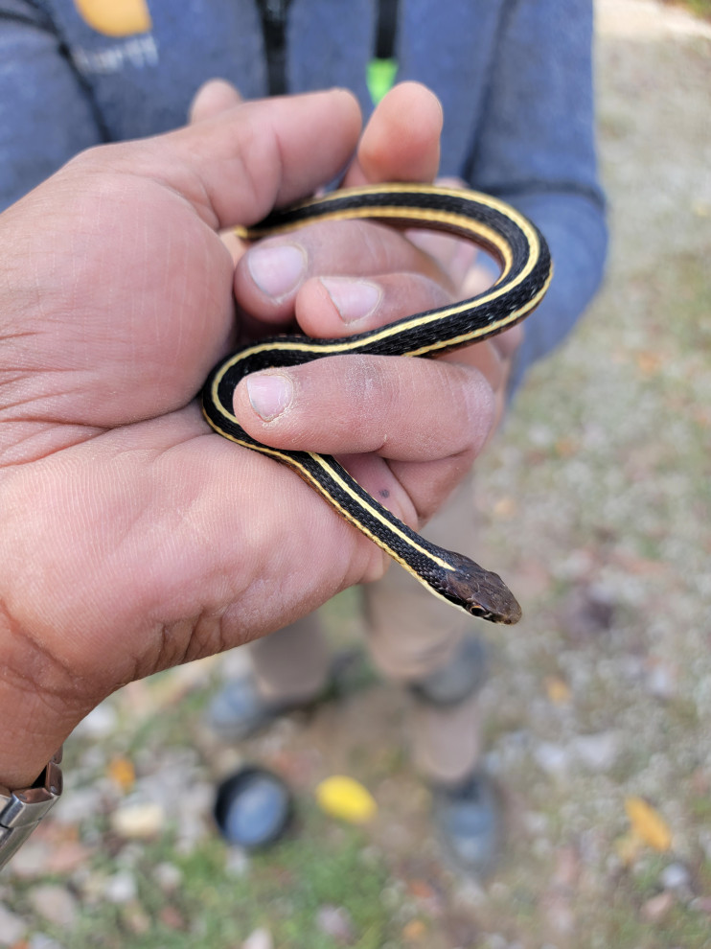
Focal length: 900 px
Range to the gray shoe at (x=261, y=712)?
About 4.5 ft.
